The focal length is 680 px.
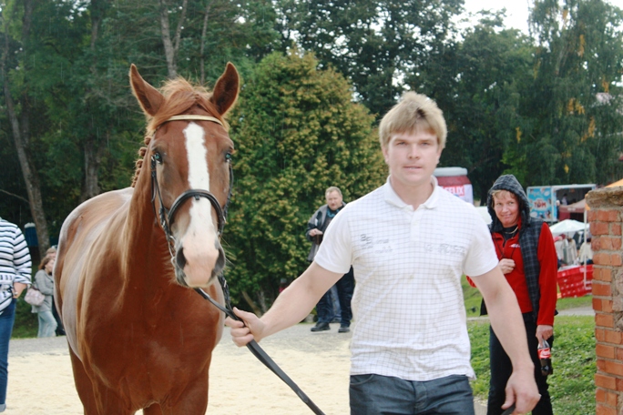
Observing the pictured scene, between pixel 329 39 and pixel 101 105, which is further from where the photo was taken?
pixel 329 39

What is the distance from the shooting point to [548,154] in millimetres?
37062

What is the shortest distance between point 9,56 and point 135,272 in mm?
31753

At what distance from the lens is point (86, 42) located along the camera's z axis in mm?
30016

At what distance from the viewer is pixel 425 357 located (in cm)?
247

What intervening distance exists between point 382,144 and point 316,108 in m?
16.3

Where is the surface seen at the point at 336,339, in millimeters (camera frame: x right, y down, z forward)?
(378, 1999, 10258)

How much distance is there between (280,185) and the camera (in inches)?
711

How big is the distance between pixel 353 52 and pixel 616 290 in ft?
104

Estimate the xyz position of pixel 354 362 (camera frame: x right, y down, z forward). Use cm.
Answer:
(16, 59, 257)

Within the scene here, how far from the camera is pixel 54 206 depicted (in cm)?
3369

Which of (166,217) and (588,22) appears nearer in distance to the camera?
(166,217)

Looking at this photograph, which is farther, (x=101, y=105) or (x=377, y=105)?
(x=377, y=105)

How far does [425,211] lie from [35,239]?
122ft

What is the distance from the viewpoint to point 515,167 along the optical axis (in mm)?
41906

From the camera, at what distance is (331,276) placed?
2.64 m

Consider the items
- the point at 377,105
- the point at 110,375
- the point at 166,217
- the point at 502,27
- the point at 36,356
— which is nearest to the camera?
the point at 166,217

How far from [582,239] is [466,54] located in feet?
45.7

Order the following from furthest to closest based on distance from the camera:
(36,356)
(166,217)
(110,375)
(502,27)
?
(502,27) → (36,356) → (110,375) → (166,217)

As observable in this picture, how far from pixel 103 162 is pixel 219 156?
3030 cm

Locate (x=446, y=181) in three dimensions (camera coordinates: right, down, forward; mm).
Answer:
(5088, -976, 25578)

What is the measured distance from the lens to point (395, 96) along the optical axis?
33.3 metres

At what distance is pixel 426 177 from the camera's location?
2543 millimetres
